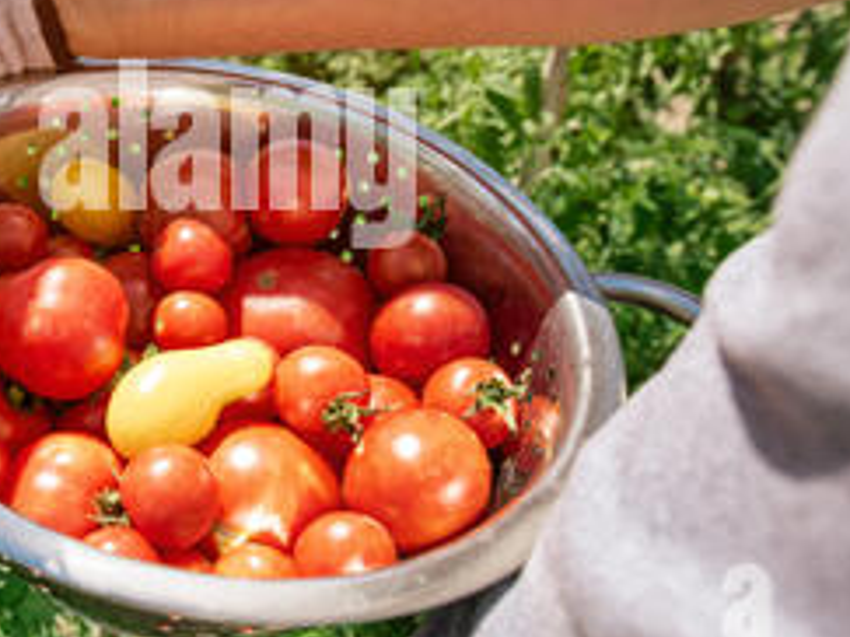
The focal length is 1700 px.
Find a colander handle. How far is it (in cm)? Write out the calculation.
Position in the image: (648, 295)
Edges: (596, 278), (701, 309)
Apparent size = sqrt((701 - 596)^2 + (309 - 278)^2) = 109 px
Real size: about 3.5 cm
Depth = focal length * real size / apparent size = 1700 * 3.5 / 109 = 54.6 cm
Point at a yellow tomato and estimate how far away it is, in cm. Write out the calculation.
Position in the image: (183, 393)
Edges: (110, 432), (274, 351)
Apparent size = sqrt((274 - 110)^2 + (432 - 351)^2) = 183 px
Real size: about 6.0 cm
Depth = focal length * real size / apparent size = 1700 * 6.0 / 183 = 55.7 cm
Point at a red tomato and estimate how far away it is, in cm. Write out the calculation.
Position in the image: (302, 302)
Edges: (229, 288), (369, 313)
Apparent size = sqrt((369 - 229)^2 + (313 - 288)^2) = 142 px
Real size: about 5.0 cm
Depth = focal length * real size / apparent size = 1700 * 5.0 / 142 = 59.9 cm
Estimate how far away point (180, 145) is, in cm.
60.4
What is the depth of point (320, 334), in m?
0.588
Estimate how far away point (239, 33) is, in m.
0.585
